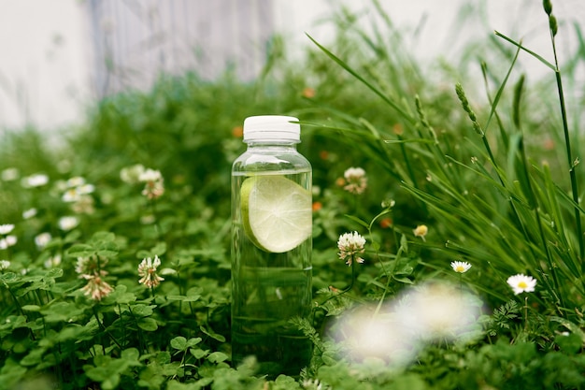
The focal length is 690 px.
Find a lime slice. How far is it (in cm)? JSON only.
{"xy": [276, 212], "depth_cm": 46.7}
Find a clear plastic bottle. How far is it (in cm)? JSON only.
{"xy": [271, 246], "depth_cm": 46.1}
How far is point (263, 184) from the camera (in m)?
0.464
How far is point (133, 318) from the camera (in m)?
0.467
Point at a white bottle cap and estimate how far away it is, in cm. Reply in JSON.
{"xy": [272, 128], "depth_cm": 44.8}
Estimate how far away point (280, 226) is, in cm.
46.6
